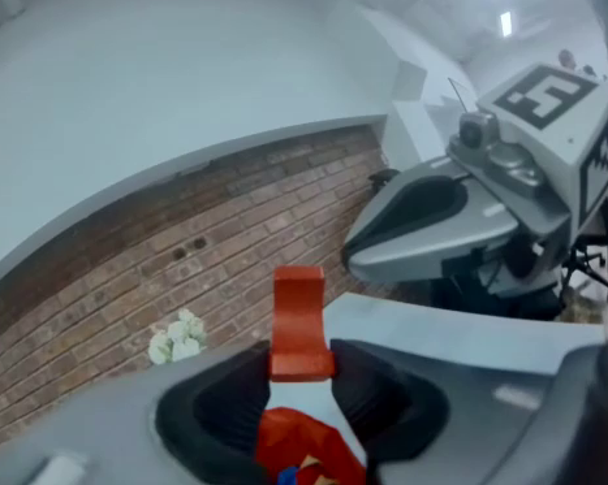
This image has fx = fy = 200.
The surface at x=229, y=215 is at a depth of 0.629 m.
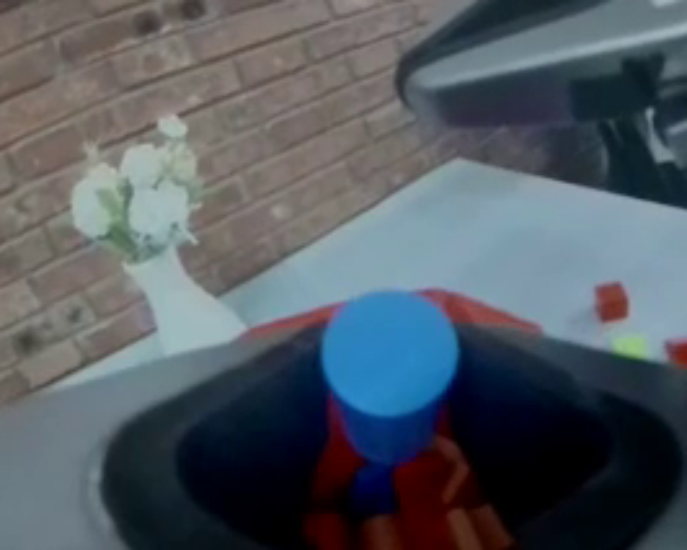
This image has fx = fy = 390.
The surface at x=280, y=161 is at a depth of 0.635 m.
